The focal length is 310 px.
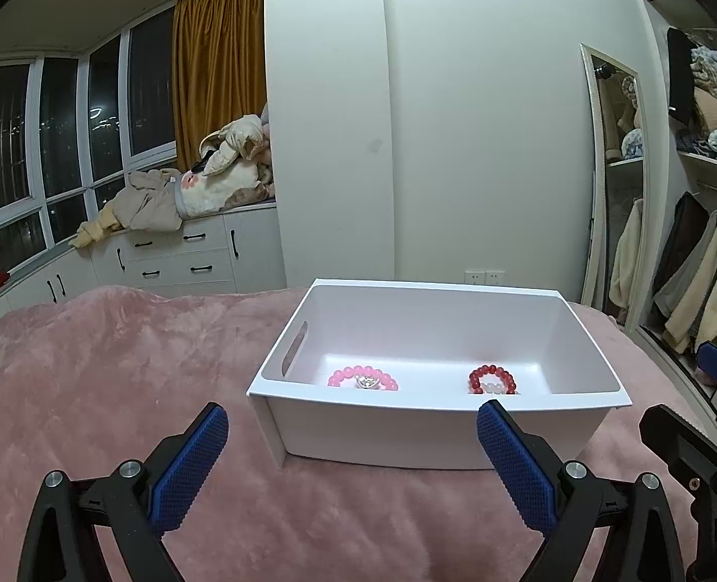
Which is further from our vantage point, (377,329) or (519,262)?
(519,262)

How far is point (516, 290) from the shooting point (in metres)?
0.316

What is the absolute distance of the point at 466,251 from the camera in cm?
114.8

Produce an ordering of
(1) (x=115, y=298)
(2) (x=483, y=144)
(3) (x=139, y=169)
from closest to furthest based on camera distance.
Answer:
1. (1) (x=115, y=298)
2. (2) (x=483, y=144)
3. (3) (x=139, y=169)

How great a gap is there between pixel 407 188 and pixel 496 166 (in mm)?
350

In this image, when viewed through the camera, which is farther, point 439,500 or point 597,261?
point 597,261

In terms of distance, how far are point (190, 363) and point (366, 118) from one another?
0.829 metres

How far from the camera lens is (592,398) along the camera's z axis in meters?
0.164

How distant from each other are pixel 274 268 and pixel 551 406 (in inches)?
53.98

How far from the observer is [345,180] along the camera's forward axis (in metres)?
0.941

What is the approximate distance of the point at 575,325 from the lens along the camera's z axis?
26.1cm

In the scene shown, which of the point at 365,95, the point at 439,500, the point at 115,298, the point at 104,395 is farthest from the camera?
the point at 365,95

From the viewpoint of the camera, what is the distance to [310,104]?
2.731ft

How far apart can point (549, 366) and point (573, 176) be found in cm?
107.1

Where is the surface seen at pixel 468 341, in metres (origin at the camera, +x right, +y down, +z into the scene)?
(0.129, 0.058, 0.346)

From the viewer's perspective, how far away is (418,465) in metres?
0.230

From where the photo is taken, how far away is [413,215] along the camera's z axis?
3.594ft

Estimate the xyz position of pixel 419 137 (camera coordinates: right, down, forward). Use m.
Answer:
(0.211, -0.535, 0.973)

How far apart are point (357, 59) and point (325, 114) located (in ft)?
0.698

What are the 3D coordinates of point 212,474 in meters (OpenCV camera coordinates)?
(-0.135, 0.167, 0.228)

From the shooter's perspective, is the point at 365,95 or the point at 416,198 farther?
the point at 416,198

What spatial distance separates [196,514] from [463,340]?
0.333 m

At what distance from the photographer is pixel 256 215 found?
51.64 inches
